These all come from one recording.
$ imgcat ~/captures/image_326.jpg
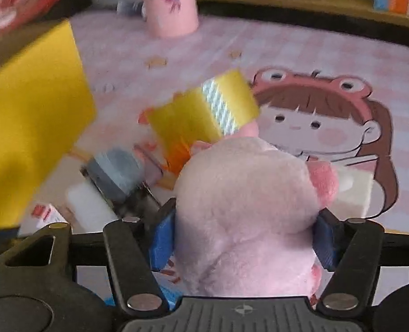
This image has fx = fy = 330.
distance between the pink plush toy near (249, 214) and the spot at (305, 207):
2.0 cm
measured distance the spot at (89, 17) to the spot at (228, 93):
57.1 cm
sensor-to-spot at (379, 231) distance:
8.3 cm
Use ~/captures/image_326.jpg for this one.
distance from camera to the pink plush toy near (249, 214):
11.5 cm
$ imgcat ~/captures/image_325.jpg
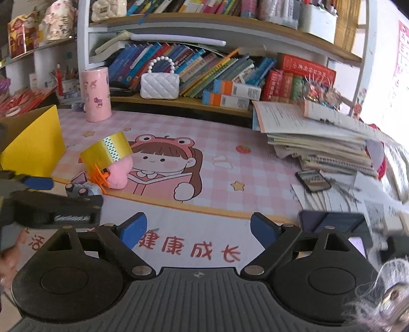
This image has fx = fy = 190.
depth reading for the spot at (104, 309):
3.5 cm
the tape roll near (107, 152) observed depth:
27.2 cm
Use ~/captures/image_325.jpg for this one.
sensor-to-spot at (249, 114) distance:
55.1 cm
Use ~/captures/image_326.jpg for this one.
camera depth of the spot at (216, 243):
11.5 cm
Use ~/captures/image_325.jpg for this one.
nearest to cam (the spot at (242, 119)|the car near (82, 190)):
the car near (82, 190)
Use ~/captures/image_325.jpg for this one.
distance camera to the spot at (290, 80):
56.2 cm
